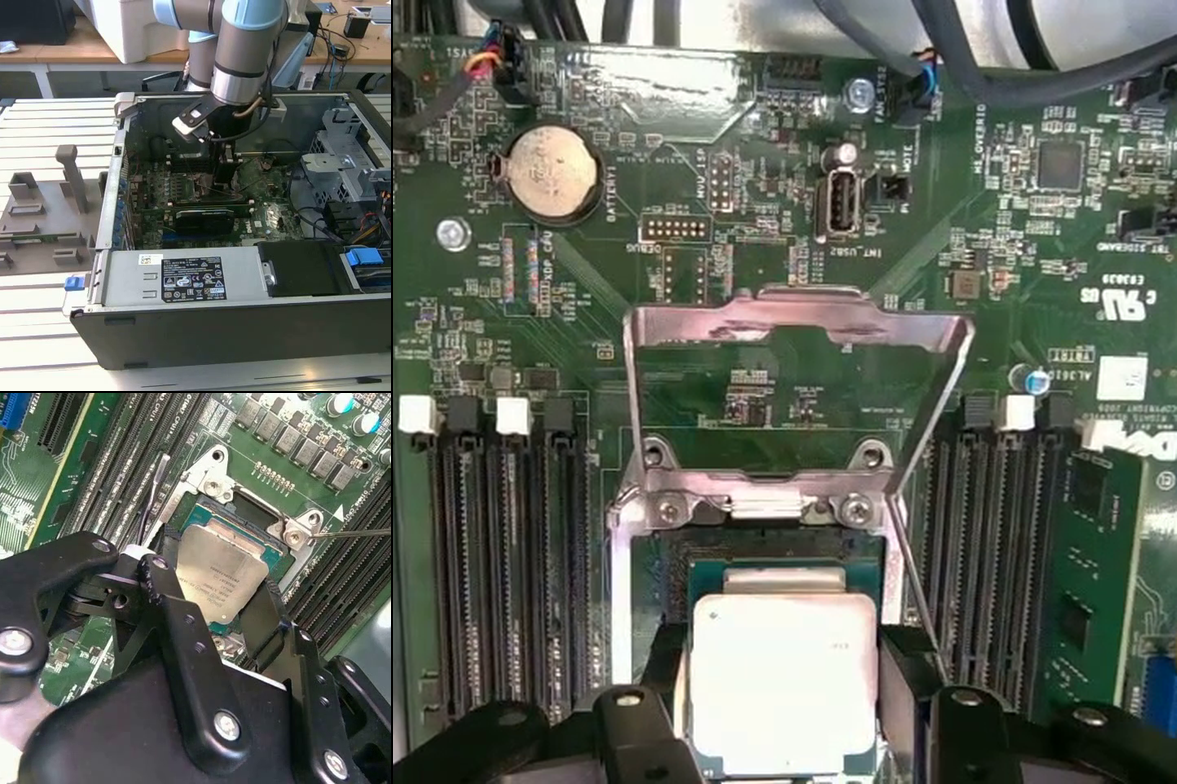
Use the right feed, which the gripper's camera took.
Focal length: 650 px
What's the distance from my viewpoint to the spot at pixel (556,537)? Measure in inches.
~6.2 in.
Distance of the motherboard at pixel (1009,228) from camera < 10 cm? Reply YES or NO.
NO.
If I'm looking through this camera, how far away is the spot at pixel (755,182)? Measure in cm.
~15.6 cm.
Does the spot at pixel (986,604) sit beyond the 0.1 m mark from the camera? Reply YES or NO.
YES.
